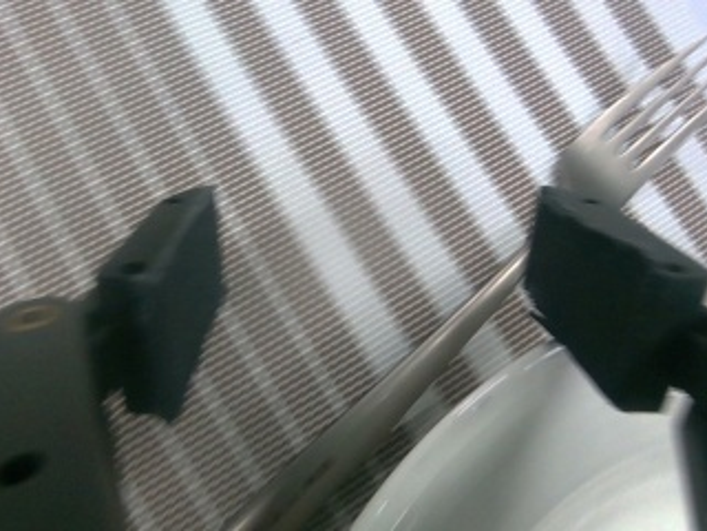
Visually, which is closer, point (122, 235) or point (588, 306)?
point (588, 306)

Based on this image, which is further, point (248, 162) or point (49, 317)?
point (248, 162)

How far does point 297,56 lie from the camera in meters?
0.13

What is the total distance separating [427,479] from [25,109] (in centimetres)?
12.5

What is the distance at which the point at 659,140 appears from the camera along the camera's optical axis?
146mm

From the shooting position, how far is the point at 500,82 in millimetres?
141

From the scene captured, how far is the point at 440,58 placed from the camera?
0.14 metres

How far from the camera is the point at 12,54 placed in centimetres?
11.9

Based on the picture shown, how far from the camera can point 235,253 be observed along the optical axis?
4.67 inches

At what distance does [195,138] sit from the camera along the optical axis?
123 millimetres

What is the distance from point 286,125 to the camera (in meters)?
0.13

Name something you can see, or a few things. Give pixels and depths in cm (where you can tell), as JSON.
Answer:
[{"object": "plate", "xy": [529, 463]}, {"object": "striped mat", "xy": [40, 133], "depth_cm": 11.6}, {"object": "fork", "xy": [496, 297], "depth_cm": 12.8}]

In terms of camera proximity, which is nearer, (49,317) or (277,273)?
(49,317)

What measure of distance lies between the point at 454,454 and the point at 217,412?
5.6 cm

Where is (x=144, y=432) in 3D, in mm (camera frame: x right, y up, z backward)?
(-47, -38, -107)

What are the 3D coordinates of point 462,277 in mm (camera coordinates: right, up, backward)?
(29, -3, -127)

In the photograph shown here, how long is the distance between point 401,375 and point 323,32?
9.6 cm

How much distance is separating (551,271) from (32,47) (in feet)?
0.45
